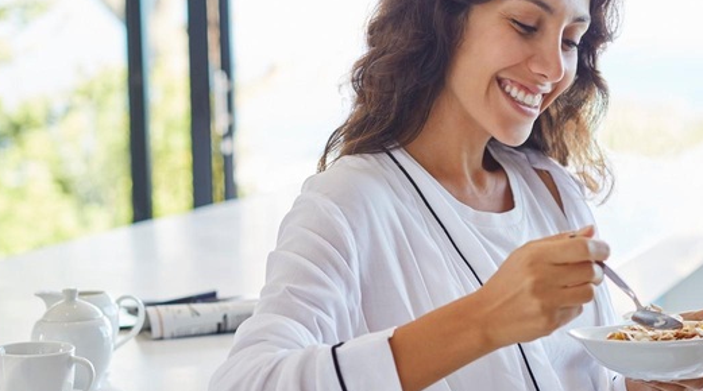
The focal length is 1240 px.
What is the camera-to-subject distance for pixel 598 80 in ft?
5.76

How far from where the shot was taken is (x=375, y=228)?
1.38m

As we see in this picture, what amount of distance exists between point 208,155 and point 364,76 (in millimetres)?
3507

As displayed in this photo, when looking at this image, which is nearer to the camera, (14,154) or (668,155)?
(14,154)

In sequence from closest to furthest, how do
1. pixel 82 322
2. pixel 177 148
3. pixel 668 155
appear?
pixel 82 322, pixel 177 148, pixel 668 155

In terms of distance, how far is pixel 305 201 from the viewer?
53.9 inches

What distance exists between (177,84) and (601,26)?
550 cm

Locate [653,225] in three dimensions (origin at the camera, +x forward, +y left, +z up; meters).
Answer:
(2.63, -0.63, -0.06)

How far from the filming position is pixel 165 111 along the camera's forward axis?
694cm

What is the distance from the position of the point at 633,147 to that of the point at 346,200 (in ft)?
31.6

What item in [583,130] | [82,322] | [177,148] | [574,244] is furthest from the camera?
[177,148]

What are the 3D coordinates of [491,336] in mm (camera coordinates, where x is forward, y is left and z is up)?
(1125, -125, -126)

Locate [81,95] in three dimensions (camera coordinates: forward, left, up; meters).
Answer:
(7.68, 1.69, 0.63)

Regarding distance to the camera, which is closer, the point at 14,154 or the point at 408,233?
the point at 408,233

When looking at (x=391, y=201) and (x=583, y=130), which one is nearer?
(x=391, y=201)

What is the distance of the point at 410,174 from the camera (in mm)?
1485

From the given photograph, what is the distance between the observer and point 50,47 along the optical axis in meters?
7.64

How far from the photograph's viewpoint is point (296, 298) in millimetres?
1253

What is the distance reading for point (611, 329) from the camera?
4.75 ft

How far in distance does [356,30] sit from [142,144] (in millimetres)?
3443

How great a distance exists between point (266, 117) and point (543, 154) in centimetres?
654

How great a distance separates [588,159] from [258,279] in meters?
0.64

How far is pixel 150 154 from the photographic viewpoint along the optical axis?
505 cm
